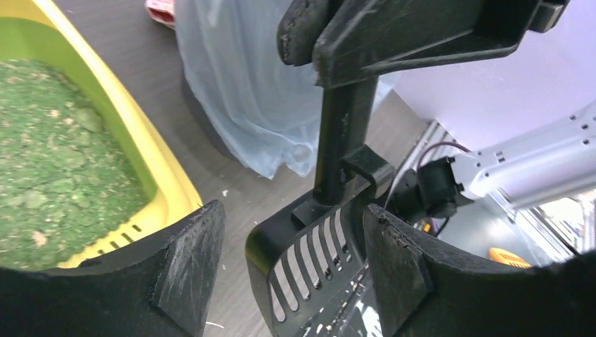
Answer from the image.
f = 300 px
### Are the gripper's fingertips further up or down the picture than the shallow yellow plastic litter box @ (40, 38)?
Down

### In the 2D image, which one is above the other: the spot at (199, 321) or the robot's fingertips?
The robot's fingertips

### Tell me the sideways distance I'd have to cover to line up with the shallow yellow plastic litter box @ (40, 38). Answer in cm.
Left by 30.3 cm

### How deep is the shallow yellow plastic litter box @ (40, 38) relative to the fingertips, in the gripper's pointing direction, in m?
0.268 m

